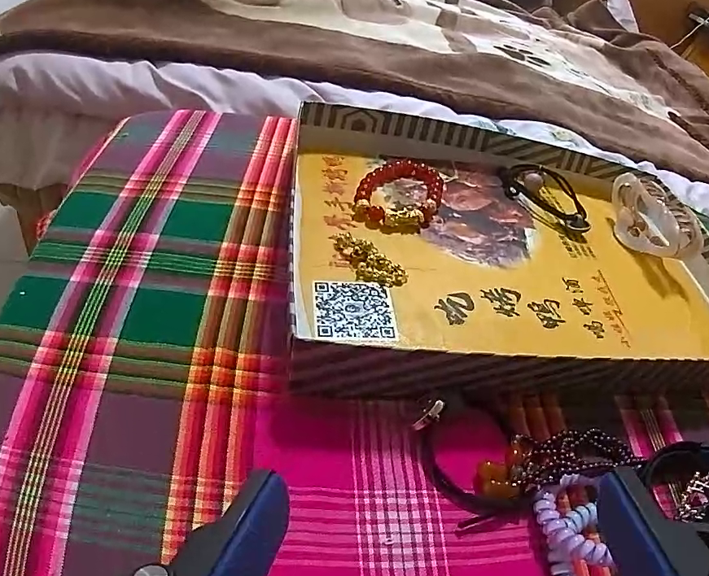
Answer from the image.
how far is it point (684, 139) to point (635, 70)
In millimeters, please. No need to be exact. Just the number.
662
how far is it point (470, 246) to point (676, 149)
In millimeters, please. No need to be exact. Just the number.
801
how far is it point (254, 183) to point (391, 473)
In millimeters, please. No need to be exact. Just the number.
209
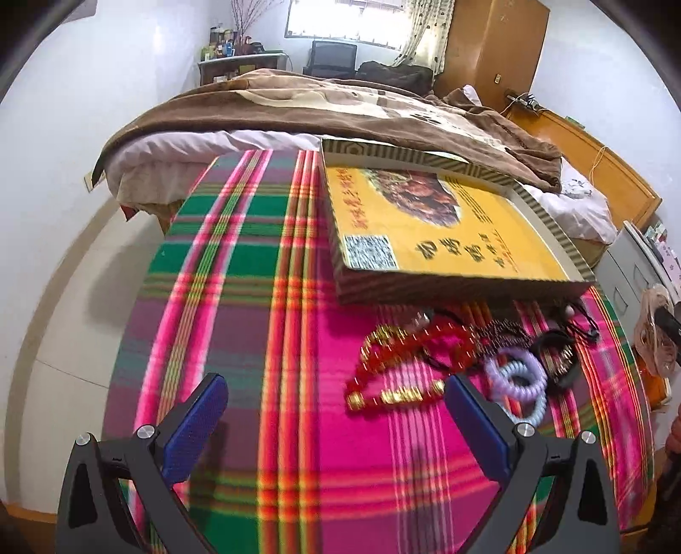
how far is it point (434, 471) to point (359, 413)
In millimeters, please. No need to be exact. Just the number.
56
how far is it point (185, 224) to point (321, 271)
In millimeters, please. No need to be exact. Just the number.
139
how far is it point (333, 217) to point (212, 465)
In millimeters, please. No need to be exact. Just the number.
177
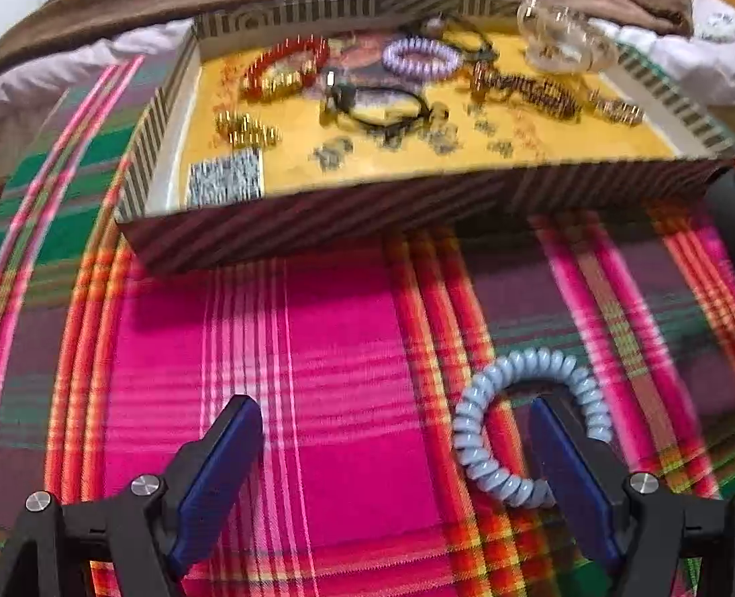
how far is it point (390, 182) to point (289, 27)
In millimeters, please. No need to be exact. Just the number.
229
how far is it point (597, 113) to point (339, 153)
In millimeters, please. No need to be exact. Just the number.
177
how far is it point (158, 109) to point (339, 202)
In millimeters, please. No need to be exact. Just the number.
124
